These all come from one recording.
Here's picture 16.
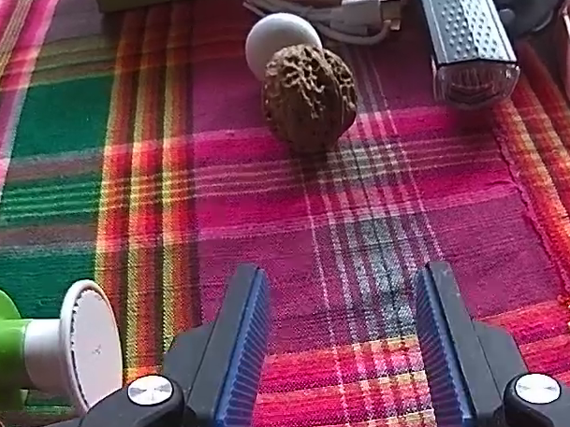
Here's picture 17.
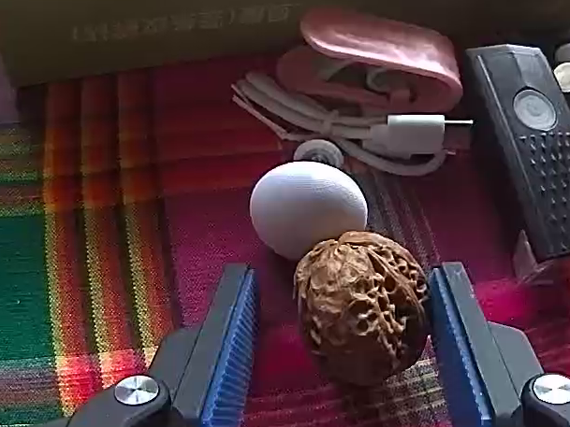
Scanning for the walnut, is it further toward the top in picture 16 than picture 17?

yes

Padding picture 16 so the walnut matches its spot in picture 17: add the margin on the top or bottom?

top

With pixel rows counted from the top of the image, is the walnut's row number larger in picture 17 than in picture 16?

yes

